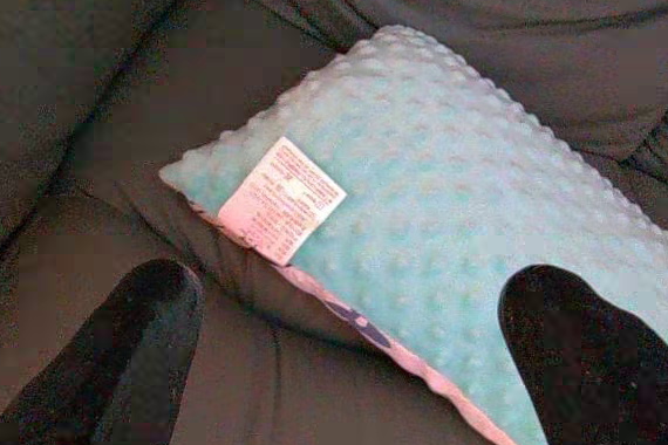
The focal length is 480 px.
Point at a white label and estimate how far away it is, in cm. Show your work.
Location: (286, 198)
Opposite edges: (246, 242), (314, 165)
Apparent span = √((314 − 246)² + (242 − 165)²) = 103 px
Actual span ≈ 5.7 cm
Depth = focal length × actual span ÷ apparent span = 480 × 5.7 ÷ 103 = 26.6 cm
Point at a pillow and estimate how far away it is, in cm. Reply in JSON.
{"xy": [468, 194], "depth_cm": 27.4}
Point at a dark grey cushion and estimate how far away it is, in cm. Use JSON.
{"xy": [35, 42], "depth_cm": 22.7}
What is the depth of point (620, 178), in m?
0.531
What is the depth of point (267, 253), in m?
0.267
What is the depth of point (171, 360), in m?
0.085
